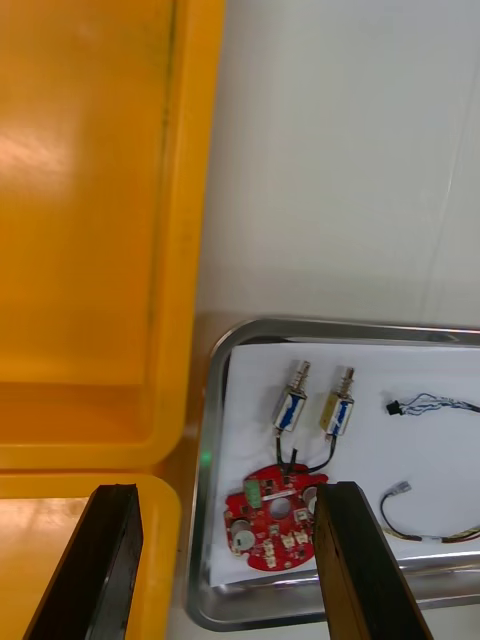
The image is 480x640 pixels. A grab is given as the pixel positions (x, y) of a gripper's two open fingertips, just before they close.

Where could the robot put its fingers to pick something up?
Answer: [[266, 400], [310, 416]]

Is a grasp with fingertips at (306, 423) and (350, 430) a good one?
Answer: Yes

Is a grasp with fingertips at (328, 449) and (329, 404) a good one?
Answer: No

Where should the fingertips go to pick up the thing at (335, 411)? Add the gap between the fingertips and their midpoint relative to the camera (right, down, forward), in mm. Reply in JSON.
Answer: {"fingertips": [[310, 412], [354, 418]], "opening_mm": 39, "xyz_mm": [80, 83, 308]}

